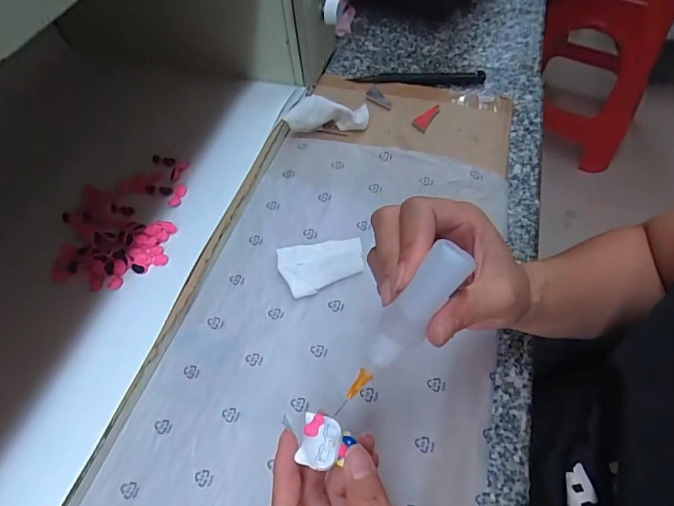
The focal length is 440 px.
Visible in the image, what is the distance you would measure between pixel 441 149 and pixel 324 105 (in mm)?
125

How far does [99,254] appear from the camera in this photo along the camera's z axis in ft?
1.12

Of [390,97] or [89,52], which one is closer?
[390,97]

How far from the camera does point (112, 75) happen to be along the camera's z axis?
0.55m

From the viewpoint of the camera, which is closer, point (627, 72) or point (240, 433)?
point (240, 433)

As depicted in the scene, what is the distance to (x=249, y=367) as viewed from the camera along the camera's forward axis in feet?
1.01

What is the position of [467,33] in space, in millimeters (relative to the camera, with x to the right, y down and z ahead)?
(174, -291, 572)

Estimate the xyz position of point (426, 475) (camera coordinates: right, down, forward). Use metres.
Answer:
(0.055, 0.136, 0.267)

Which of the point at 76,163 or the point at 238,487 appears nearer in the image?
the point at 238,487

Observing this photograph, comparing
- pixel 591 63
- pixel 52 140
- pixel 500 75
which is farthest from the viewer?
pixel 591 63

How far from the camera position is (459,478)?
270mm

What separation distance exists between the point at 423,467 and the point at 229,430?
12.5 cm

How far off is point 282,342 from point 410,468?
0.12m

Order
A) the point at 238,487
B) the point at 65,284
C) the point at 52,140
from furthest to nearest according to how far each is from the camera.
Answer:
1. the point at 52,140
2. the point at 65,284
3. the point at 238,487

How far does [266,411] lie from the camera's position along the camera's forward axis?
0.29 metres

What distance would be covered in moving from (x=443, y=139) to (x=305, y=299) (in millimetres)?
223

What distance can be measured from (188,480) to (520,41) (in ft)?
1.97

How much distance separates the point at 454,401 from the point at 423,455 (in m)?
0.04

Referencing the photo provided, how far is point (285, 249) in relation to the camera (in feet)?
1.19

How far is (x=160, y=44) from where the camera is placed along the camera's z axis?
0.51 m

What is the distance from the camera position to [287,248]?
36.2 centimetres

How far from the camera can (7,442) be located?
0.969ft

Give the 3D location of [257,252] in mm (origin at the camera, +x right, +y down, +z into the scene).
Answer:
(-65, -1, 364)
